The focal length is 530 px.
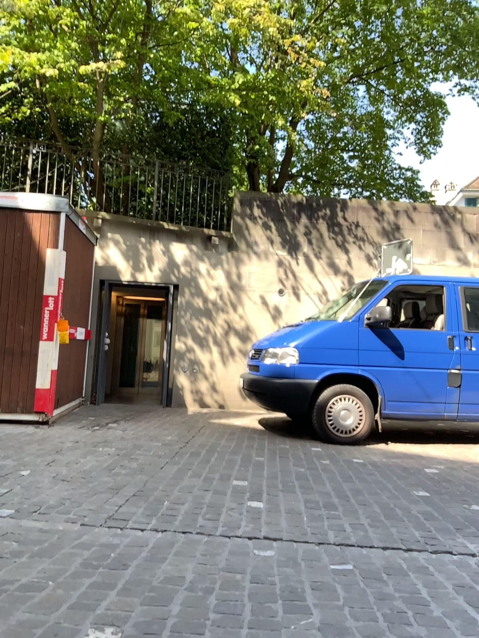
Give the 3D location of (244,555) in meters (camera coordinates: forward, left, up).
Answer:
(2.25, -0.02, -1.00)

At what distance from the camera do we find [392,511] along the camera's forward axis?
317 centimetres

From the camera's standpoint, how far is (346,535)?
265 centimetres

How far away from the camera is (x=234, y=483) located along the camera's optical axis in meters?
3.59

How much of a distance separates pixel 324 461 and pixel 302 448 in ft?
1.55

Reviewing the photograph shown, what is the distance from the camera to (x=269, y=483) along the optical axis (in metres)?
3.64

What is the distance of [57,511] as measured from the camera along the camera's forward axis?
2.77 metres

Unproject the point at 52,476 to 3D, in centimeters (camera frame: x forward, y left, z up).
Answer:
(350, 123, -104)

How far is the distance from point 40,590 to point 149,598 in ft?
1.21

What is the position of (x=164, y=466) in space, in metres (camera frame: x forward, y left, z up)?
(3.98, 0.57, -1.11)

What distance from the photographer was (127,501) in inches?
120

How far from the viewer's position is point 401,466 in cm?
437

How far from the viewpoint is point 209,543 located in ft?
7.90

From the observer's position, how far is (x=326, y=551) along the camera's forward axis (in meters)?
2.40
